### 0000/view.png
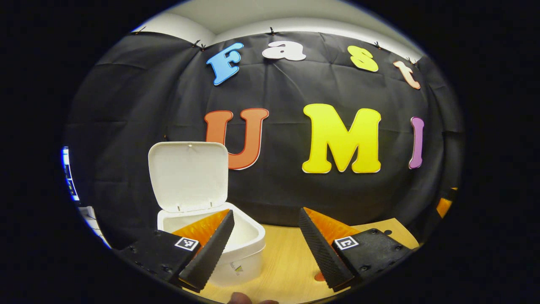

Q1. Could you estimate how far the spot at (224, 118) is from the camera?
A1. 60.5 centimeters

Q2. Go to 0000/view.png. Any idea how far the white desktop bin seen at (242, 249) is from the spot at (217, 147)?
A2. 26.3 centimeters

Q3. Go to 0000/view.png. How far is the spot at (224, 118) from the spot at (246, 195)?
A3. 42.9 centimeters

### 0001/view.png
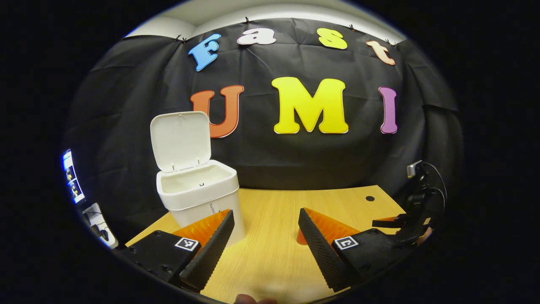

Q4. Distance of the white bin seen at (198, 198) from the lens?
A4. 25.6 centimeters

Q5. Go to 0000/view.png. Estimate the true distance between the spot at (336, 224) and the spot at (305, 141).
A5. 45.4 centimeters

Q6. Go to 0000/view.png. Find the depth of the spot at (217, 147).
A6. 31.8 centimeters

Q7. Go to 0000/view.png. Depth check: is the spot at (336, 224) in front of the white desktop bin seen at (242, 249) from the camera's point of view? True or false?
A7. true

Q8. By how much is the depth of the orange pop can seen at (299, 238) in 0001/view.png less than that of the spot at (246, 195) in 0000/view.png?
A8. 23.1 centimeters

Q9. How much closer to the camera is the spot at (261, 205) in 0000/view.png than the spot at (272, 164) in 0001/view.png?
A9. 9.0 centimeters

